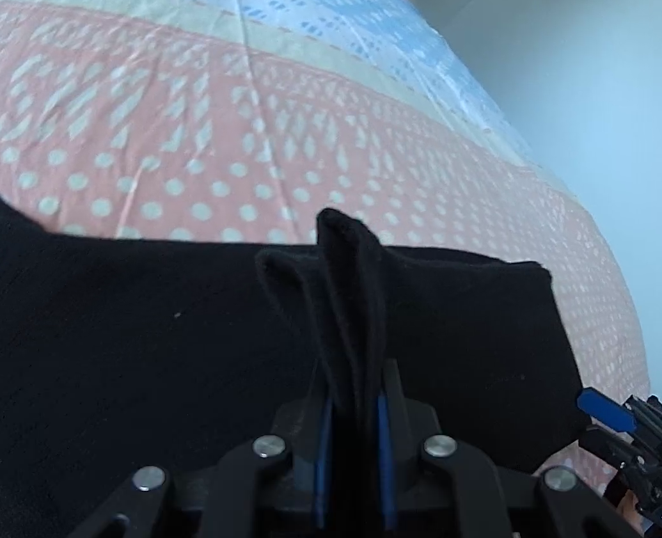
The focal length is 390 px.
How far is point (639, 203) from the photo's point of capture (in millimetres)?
1141

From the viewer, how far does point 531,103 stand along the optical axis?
5.014 feet

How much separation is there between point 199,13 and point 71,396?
13.16 inches

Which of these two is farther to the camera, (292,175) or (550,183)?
(550,183)

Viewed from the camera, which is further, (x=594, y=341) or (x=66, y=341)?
(x=594, y=341)

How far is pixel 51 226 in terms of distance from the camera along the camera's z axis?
5.23 inches

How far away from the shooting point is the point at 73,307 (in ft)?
0.39

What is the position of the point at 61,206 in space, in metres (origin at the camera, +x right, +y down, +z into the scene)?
(-0.119, -0.027, 0.141)

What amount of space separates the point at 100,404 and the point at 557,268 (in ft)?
1.55

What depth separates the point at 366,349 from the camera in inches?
4.36

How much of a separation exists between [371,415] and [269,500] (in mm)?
42

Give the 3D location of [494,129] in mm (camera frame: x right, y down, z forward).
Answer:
(306, -266, 662)

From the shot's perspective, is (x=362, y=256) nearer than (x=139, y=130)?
Yes

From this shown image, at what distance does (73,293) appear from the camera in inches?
4.73

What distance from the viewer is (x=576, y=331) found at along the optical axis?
36.1 centimetres

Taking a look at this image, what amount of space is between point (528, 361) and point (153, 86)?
0.30 meters

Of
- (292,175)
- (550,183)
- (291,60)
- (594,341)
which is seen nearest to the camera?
(292,175)

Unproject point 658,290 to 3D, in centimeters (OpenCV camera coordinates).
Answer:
(121.0, 7.7, 107.4)

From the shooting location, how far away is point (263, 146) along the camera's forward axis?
23.8 cm

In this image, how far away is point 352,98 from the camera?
1.162ft

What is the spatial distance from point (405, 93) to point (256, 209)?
0.34 meters

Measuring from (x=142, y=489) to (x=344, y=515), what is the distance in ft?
0.20

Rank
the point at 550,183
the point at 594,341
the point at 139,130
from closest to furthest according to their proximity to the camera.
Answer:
the point at 139,130
the point at 594,341
the point at 550,183
